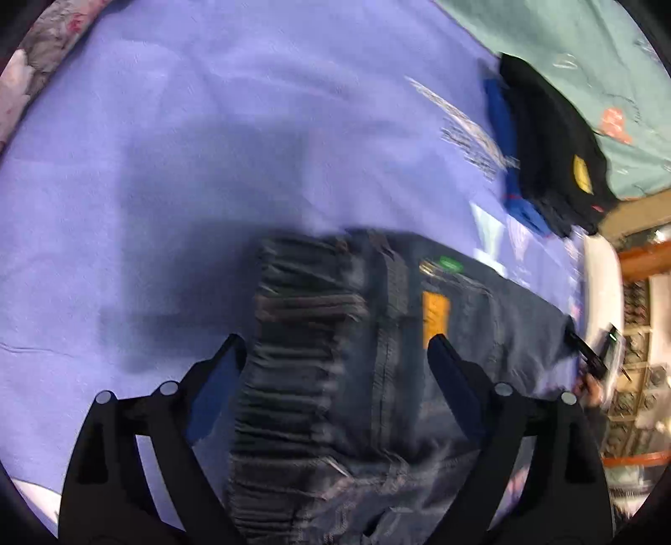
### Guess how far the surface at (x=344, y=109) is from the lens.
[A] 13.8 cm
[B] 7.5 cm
A

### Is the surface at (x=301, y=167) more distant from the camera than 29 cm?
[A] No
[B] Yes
A

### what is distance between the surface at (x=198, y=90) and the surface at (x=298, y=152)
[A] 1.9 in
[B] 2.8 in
B

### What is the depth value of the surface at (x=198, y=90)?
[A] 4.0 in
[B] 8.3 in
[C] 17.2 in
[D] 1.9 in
A

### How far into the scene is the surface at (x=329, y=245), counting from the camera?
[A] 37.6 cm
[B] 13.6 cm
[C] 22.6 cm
B

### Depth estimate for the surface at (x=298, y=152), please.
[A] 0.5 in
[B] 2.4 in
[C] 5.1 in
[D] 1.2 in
C

